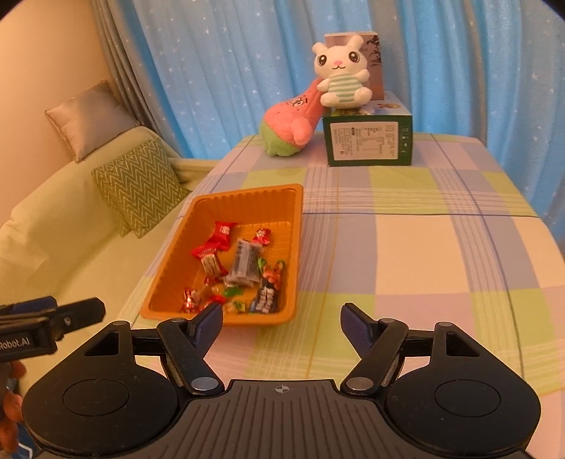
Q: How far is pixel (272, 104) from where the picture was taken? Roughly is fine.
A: 93 cm.
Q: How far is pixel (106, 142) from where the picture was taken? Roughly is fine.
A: 110 cm.
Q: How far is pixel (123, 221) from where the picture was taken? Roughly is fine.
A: 116 cm.
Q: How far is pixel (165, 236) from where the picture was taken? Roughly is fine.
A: 112 cm.
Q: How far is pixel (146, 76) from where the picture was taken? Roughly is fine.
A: 108 cm.
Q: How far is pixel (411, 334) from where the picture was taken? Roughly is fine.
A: 8 cm.
